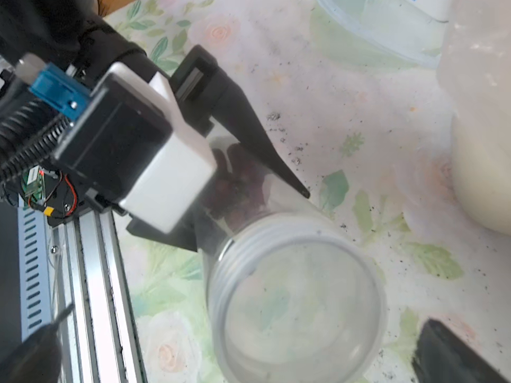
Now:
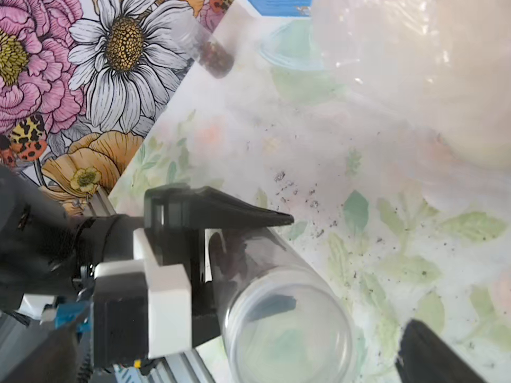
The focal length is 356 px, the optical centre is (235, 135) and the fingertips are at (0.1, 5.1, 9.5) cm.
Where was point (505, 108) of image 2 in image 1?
out of view
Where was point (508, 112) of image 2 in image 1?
out of view
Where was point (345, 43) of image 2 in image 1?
out of view
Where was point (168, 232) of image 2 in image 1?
[191, 100]
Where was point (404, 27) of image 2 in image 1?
out of view
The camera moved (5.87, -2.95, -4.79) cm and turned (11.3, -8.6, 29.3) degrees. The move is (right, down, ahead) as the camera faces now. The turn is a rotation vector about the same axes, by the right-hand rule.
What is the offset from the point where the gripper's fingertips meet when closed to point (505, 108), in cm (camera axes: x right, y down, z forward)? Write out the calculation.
Match in image 1: out of view, so can't triangulate
Estimated depth ≈ 19.8 cm
Right of the camera = (x - centre x) × depth / focal length = (505 - 235) × 19.8 / 356 = 15.0 cm
Down from the camera = (y - centre y) × depth / focal length = (108 - 135) × 19.8 / 356 = -1.5 cm
From the fingertips = (right, down, depth) - fingertips = (15.0, -1.5, 19.8) - (0.1, 5.1, 9.5) = (14.9, -6.6, 10.3) cm
Between the fingers? no
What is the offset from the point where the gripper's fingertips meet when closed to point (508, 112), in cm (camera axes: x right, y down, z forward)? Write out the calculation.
Match in image 1: out of view, so can't triangulate
Estimated depth ≈ 20.2 cm
Right of the camera = (x - centre x) × depth / focal length = (508 - 235) × 20.2 / 356 = 15.5 cm
Down from the camera = (y - centre y) × depth / focal length = (112 - 135) × 20.2 / 356 = -1.3 cm
From the fingertips = (right, down, depth) - fingertips = (15.5, -1.3, 20.2) - (0.1, 5.1, 9.5) = (15.4, -6.4, 10.7) cm
Between the fingers? no
